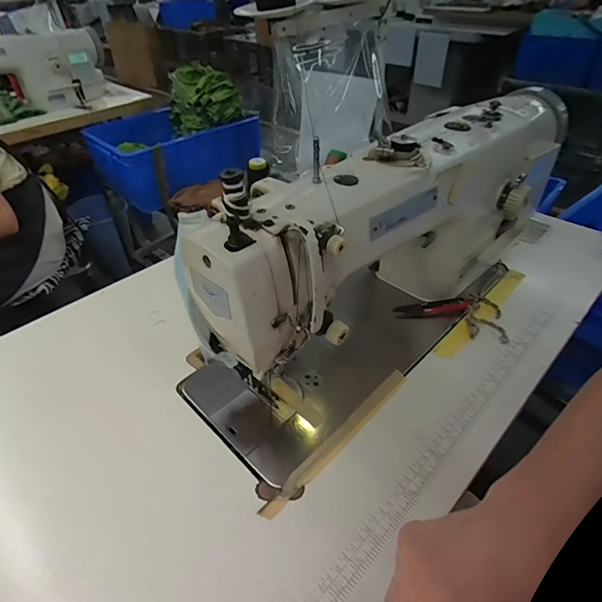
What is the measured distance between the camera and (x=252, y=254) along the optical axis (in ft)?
0.922

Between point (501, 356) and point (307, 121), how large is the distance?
557mm

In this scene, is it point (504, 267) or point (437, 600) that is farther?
point (504, 267)

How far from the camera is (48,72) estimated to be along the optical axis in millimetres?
1509

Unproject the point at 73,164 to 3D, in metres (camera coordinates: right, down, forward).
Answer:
(-1.137, -0.683, 2.004)

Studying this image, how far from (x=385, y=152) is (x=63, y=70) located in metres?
1.681

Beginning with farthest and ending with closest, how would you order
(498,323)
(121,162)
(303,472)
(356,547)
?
(121,162), (498,323), (303,472), (356,547)

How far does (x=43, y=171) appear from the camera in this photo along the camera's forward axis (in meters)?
1.502

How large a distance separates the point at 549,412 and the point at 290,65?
0.644 metres

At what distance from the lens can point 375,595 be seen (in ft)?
1.017

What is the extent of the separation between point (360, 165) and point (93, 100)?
1728 millimetres

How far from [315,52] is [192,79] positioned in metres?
1.106

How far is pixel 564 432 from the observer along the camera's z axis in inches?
11.62

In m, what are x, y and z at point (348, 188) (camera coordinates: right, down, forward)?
(0.041, -0.098, 0.350)

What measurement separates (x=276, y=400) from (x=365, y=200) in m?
0.234

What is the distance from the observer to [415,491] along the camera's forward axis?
370 millimetres

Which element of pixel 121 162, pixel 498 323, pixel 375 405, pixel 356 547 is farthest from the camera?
pixel 121 162

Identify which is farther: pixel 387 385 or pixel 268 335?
pixel 387 385

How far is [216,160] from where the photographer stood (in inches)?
62.18

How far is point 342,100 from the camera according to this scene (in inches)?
31.07

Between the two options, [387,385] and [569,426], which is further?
[387,385]

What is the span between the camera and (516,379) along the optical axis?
0.466 m

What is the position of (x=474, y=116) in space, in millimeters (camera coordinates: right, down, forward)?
(212, -224, 489)
